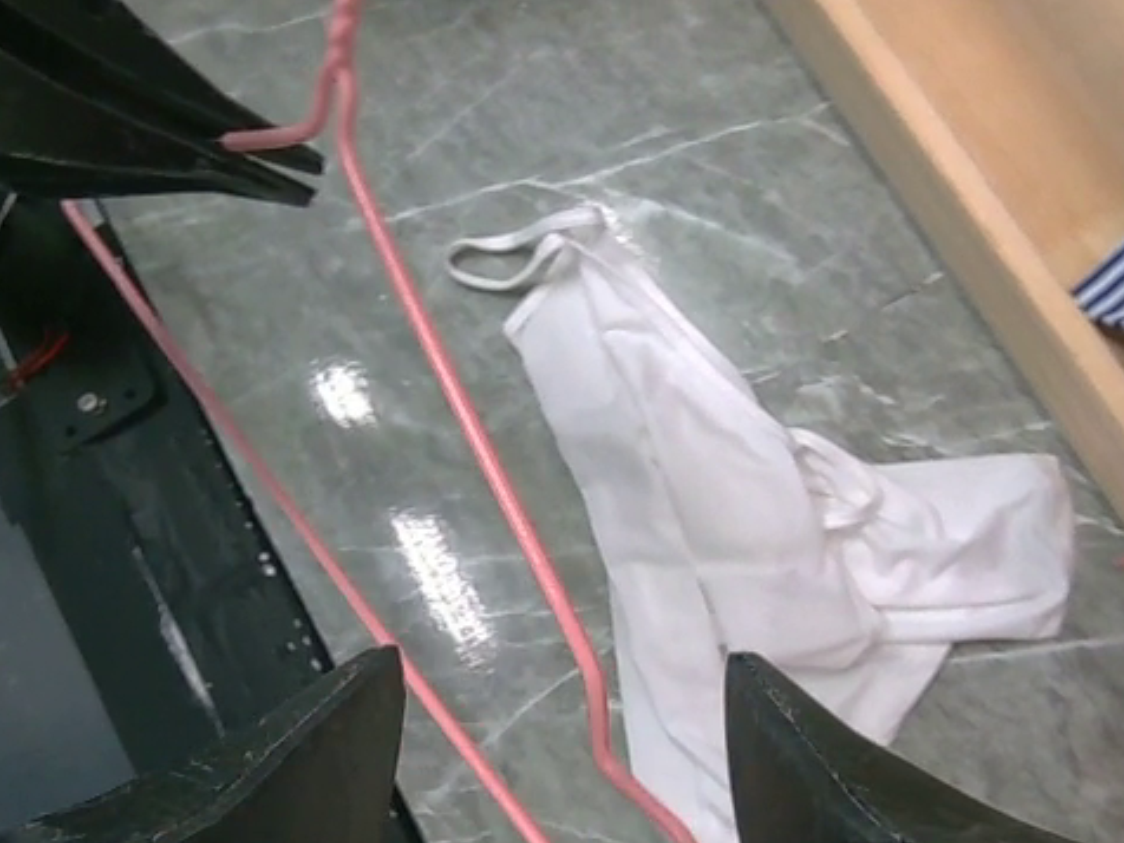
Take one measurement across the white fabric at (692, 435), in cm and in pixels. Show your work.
Real size ≈ 30.8 cm
Edge pixels: (523, 232), (913, 700)
Size in pixels = sqrt((913 - 523)^2 + (700 - 232)^2) = 609 px
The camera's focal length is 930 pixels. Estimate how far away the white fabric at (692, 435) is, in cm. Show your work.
Distance from the camera = focal length * real size / size in pixels = 930 * 30.8 / 609 = 47.0 cm
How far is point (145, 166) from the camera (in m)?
0.224
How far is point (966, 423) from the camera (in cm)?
45.5
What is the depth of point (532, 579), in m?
0.477
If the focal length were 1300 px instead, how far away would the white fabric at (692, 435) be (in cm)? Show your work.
Distance from the camera = focal length * real size / size in pixels = 1300 * 30.8 / 609 = 65.7 cm
